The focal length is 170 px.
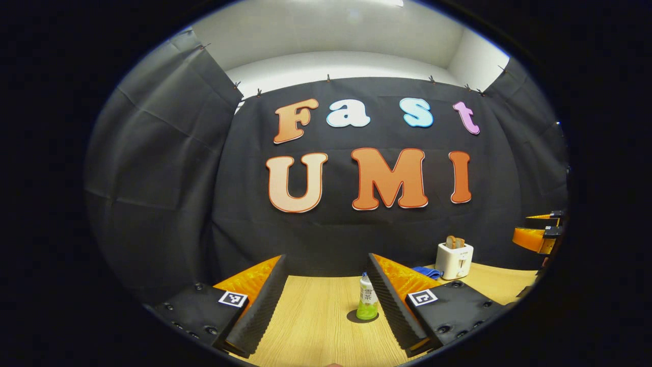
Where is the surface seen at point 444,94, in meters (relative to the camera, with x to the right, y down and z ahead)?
(0.901, -0.789, 0.786)

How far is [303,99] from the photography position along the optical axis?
981mm

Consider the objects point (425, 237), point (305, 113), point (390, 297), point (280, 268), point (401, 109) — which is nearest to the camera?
point (390, 297)

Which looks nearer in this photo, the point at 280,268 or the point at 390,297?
the point at 390,297

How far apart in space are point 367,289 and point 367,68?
163.1cm

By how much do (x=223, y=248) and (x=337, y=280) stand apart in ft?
2.050

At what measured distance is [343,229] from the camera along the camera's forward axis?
703mm

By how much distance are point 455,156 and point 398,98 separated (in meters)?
0.544

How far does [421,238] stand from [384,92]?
1.022 metres

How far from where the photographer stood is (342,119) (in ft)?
2.803

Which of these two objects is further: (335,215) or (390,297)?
(335,215)

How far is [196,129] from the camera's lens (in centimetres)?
65.3

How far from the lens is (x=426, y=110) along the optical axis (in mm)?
765

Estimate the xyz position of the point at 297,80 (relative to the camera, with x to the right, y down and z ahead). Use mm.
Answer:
(-243, -1033, 1114)

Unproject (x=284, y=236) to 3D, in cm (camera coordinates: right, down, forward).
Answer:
(-19.6, 27.2, 73.1)

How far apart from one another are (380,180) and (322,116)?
0.546 m

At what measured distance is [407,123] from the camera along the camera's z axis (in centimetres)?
76.7

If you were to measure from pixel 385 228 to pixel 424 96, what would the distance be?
3.335 ft

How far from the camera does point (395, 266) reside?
114mm

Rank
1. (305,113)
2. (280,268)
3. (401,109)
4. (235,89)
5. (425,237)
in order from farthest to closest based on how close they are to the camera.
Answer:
(235,89) → (305,113) → (401,109) → (425,237) → (280,268)

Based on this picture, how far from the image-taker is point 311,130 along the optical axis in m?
0.867

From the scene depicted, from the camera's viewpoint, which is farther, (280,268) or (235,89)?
(235,89)

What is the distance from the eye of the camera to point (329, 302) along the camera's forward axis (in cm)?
45.2
